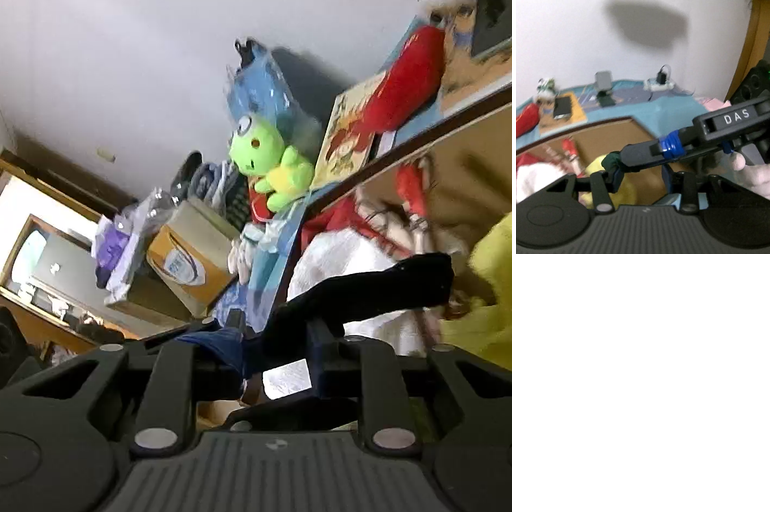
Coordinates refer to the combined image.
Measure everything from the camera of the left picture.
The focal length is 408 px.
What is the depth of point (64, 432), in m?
0.054
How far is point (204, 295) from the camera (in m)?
0.895
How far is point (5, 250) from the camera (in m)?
3.050
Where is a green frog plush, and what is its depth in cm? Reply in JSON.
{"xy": [273, 161], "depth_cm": 71.8}
